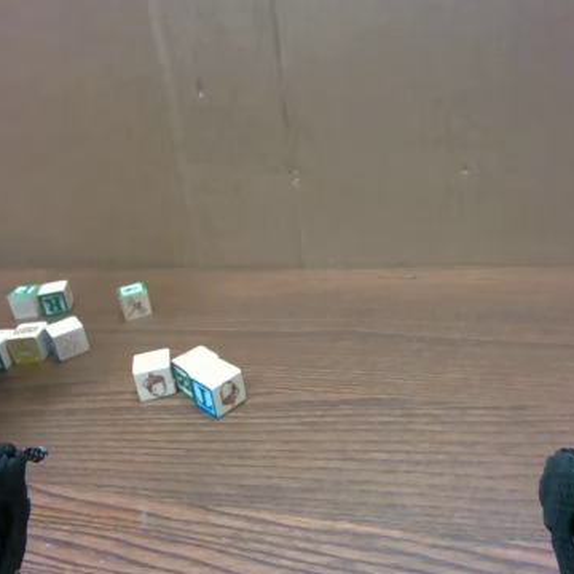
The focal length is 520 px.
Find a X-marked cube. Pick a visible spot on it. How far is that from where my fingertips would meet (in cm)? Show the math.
Where the fingertips would meet: at (295, 475), depth: about 9.5 cm
X-marked cube: at (150, 364), depth: about 43.3 cm
Forward = object depth - fingertip depth = 43.3 - 9.5 = 33.8 cm
Right of the fingertips: about -12.2 cm
Down from the fingertips: about 3.2 cm
Straight-line distance = sqrt(forward^2 + right^2 + down^2) = sqrt(33.8^2 + (-12.2)^2 + 3.2^2) = 36.1 cm
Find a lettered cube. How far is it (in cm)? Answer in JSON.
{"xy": [133, 294], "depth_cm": 56.8}
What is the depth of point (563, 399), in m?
0.380
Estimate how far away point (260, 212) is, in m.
0.645
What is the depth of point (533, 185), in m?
0.551
